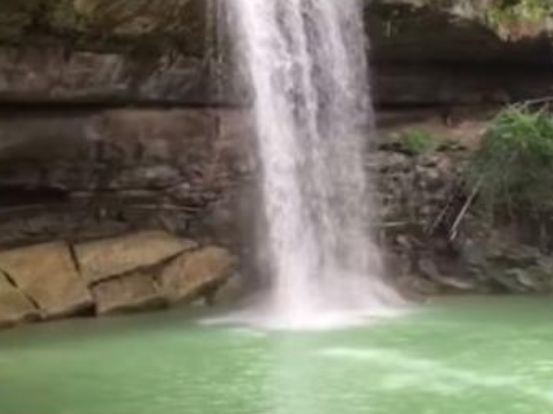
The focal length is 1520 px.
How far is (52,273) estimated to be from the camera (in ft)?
67.1

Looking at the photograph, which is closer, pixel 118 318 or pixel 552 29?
pixel 118 318

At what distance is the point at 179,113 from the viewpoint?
21900mm

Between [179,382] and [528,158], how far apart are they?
422 inches

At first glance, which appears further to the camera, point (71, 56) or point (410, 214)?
point (410, 214)

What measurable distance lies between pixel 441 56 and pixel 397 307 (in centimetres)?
563

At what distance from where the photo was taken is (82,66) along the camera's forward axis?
19320 millimetres

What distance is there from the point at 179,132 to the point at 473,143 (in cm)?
526

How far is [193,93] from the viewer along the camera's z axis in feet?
70.7

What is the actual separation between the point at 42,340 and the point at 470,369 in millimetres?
5532

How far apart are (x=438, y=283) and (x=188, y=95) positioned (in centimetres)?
493

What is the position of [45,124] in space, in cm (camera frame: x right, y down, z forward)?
(-305, -109, 2020)

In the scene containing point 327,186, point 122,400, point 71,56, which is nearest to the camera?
point 122,400

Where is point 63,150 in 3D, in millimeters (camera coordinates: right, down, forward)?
(-2874, -770, 20615)

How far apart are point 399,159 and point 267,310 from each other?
4.58 meters

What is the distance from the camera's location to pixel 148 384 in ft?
44.2

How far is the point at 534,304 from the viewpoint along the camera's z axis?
20706mm

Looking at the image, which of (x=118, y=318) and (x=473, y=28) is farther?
(x=473, y=28)

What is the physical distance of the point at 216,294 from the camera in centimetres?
2178

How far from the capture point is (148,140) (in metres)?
21.6

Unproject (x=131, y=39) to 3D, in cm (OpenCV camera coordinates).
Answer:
(-183, -211, 1922)

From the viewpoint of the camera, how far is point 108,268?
21005 millimetres

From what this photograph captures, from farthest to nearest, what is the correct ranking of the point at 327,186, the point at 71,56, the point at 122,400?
the point at 327,186 → the point at 71,56 → the point at 122,400
